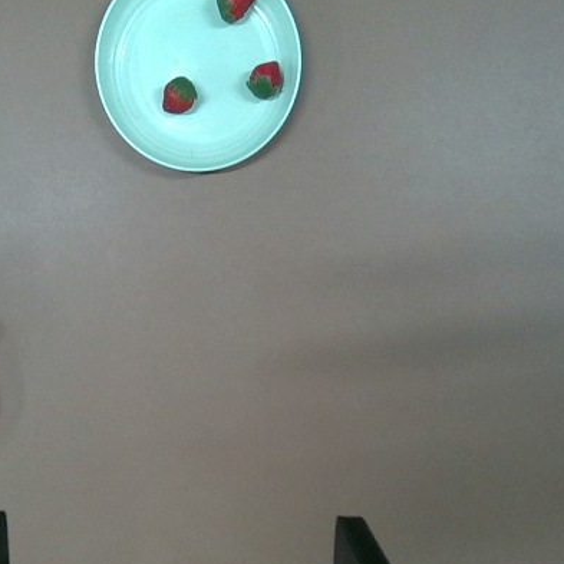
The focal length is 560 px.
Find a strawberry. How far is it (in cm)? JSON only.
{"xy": [264, 81], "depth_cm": 52.7}
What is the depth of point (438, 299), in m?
0.60
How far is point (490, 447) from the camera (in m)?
0.63
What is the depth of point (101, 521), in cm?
65.7
